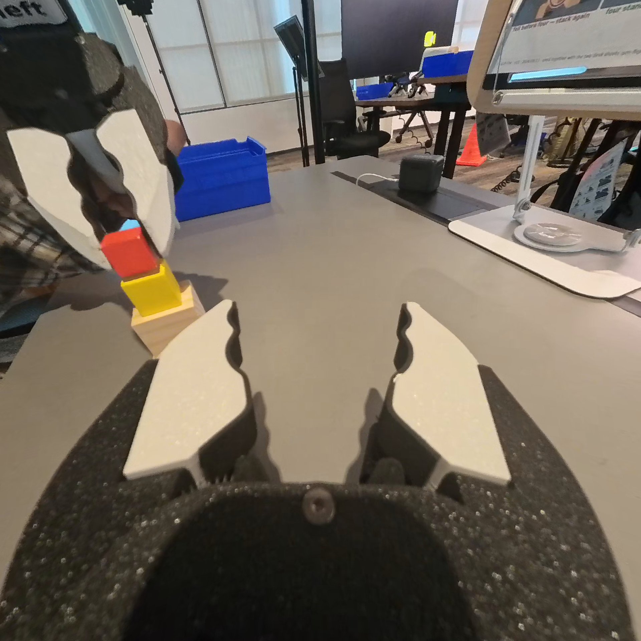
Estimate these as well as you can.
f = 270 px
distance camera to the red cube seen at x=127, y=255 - 15.2 cm.
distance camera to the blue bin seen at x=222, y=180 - 53.0 cm.
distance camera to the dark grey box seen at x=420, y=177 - 53.2 cm.
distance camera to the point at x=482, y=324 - 26.3 cm.
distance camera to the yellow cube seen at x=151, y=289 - 16.6 cm.
